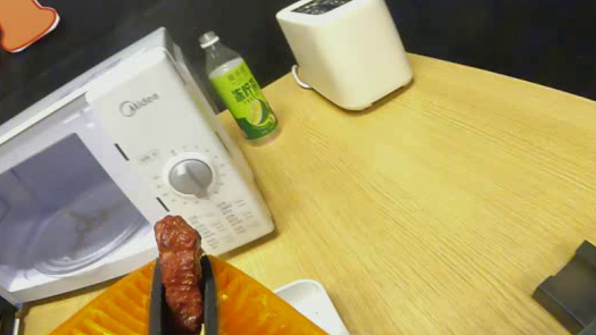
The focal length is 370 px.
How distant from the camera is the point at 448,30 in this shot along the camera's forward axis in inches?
29.74

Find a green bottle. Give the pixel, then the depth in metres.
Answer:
(240,89), 0.512 metres

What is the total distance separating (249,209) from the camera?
0.347 metres

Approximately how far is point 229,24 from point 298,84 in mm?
204

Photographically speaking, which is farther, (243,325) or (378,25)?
(378,25)

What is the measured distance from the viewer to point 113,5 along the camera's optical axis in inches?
22.53

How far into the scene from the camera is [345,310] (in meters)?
0.280

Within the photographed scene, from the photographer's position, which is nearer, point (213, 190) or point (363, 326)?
point (363, 326)

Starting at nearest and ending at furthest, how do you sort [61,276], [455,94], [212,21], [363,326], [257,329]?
[257,329] < [363,326] < [61,276] < [455,94] < [212,21]

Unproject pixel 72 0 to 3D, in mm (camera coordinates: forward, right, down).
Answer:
(532, -428, -367)

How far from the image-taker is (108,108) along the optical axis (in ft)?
0.829

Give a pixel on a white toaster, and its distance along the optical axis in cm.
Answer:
[346,48], 43.7 cm

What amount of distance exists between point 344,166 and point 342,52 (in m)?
0.161

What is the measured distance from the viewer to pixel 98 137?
28.8 cm

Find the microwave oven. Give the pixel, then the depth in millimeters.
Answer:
(175,136), 282 millimeters

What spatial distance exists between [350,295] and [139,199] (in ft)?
0.737

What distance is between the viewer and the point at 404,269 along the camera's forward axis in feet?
0.952

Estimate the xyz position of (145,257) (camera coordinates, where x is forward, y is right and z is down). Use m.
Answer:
(0.384, -0.167, 0.125)

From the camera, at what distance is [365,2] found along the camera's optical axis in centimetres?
40.9

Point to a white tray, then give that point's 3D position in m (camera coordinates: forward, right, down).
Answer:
[317,307], at (0.273, 0.024, 0.127)

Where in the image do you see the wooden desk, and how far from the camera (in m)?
(471,193), 0.321 m

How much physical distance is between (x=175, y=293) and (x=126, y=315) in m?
0.020
